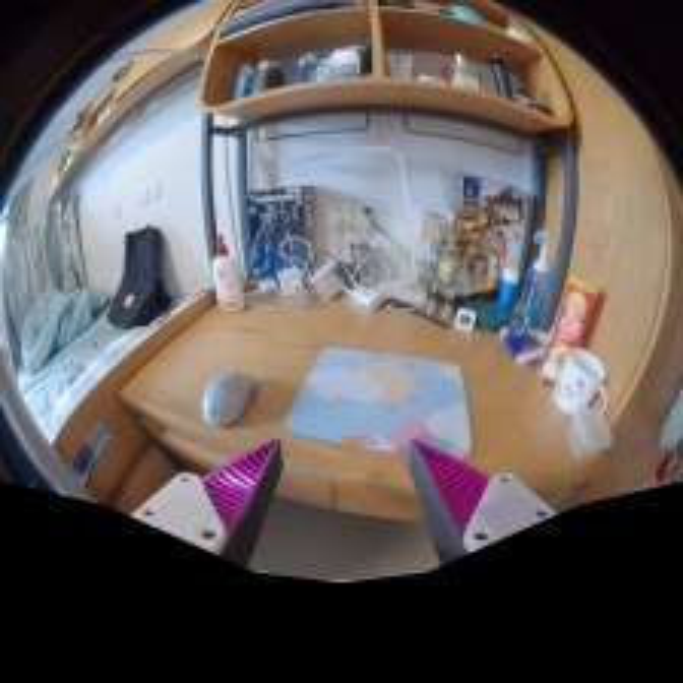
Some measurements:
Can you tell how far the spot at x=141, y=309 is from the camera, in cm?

86.9 centimeters.

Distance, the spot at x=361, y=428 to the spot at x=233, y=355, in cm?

29.8 centimeters.

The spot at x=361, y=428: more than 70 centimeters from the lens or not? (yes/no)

No.

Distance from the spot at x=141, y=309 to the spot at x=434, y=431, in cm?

112.6 centimeters.

